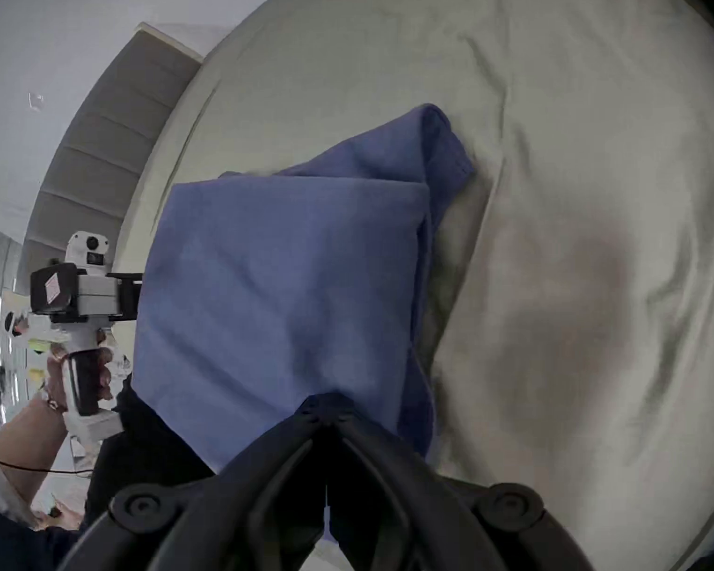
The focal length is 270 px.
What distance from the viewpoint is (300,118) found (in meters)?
0.181

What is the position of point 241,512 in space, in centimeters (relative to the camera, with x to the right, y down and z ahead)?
(-2.4, 5.0, 4.0)

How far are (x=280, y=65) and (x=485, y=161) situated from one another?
0.286m

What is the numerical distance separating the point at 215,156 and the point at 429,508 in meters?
0.341

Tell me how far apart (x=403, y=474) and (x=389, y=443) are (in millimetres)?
14

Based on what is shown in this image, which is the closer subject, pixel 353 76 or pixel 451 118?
pixel 451 118

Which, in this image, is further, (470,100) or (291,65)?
(291,65)

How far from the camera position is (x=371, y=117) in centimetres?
14.3

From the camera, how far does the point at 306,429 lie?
0.255 feet

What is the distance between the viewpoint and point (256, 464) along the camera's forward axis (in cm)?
5.9

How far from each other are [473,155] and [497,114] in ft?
0.094

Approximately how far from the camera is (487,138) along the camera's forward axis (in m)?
0.104

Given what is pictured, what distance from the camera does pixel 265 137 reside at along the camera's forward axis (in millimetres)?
202

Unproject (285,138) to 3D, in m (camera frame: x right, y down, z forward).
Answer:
(-0.054, -0.117, 0.185)

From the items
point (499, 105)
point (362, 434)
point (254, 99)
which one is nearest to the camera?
point (362, 434)

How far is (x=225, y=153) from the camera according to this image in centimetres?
24.2

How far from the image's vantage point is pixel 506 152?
0.098m

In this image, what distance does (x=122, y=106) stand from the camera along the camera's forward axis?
53.9 centimetres

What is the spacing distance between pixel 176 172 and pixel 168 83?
0.822m

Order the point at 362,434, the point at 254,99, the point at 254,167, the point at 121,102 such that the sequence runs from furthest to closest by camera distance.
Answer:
the point at 121,102 > the point at 254,99 > the point at 254,167 > the point at 362,434

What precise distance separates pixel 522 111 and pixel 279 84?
0.790 ft

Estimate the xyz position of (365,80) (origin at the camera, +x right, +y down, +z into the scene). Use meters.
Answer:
(0.011, -0.146, 0.154)

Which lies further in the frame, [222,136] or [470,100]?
[222,136]
